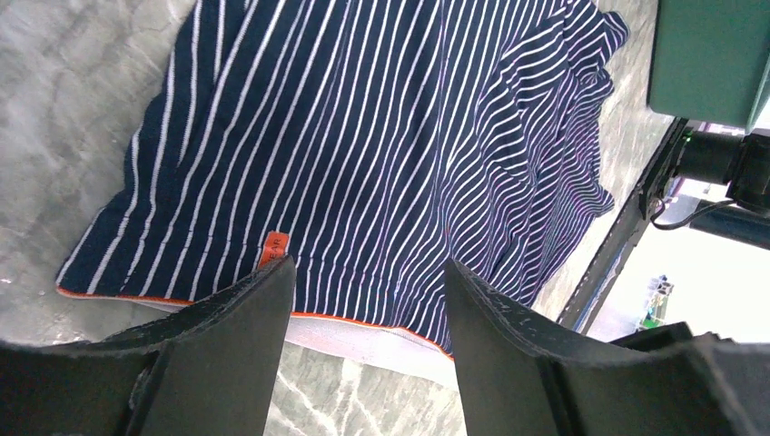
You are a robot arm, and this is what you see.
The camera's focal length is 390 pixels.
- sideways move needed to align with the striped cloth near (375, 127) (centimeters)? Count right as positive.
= 0.2
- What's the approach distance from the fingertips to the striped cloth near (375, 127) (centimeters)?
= 4.8
